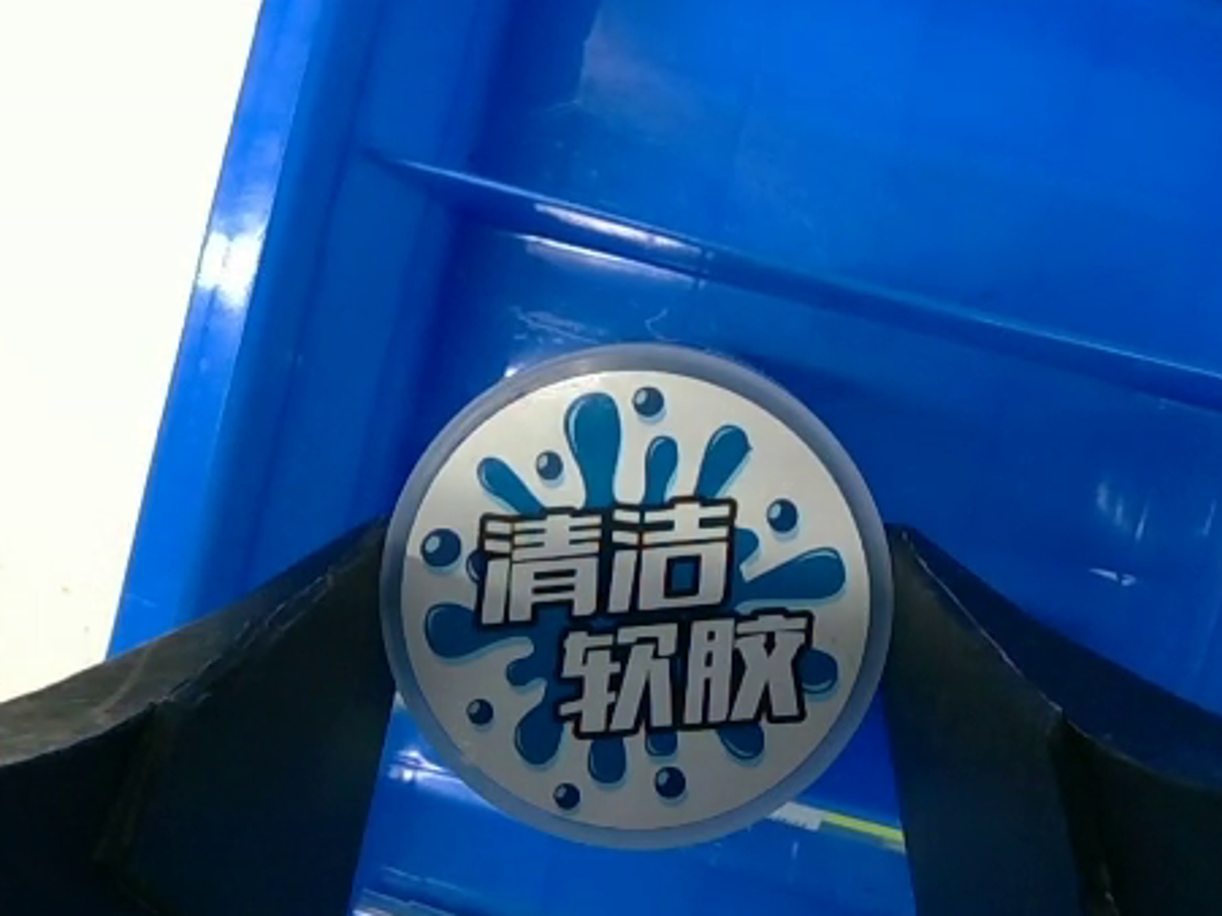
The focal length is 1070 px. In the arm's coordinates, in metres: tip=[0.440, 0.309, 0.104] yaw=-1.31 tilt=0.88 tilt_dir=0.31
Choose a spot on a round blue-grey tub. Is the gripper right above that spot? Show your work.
Round blue-grey tub: at (635, 592)
Going straight down, the gripper lands at: (637, 548)
Error right in the picture ≈ 0.001 m
Error up in the picture ≈ -0.002 m
Picture right, in the arm's axes = (cos(yaw), sin(yaw)) = (cos(-1.31), sin(-1.31)) = (0.258, -0.966)
Picture up, in the arm's axes = (-sin(yaw), cos(yaw)) = (0.966, 0.258)
Move = error right × picture right + error up × picture up = 0.001 × (0.258, -0.966) + (-0.002) × (0.966, 0.258) = (-0.002, -0.001) m
Target = tip + move = (0.440, 0.309) + (-0.002, -0.001) = (0.438, 0.308) m
Length of the move = √((-0.002)² + (-0.001)²) = 0.002 m
Lined up (within 0.02 m)? 0.002 < 0.02, so yes
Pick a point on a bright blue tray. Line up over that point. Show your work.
Bright blue tray: at (925, 126)
Going straight down, the gripper lands at: (637, 548)
Error right in the picture ≈ 0.051 m
Error up in the picture ≈ 0.079 m
Picture right, in the arm's axes = (cos(yaw), sin(yaw)) = (cos(-1.31), sin(-1.31)) = (0.258, -0.966)
Picture up, in the arm's axes = (-sin(yaw), cos(yaw)) = (0.966, 0.258)
Move = error right × picture right + error up × picture up = 0.051 × (0.258, -0.966) + 0.079 × (0.966, 0.258) = (0.089, -0.029) m
Target = tip + move = (0.440, 0.309) + (0.089, -0.029) = (0.529, 0.280) m
Length of the move = √(0.089² + (-0.029)²) = 0.094 m
Lined up already (within 0.02 m)? 0.094 ≥ 0.02, so no
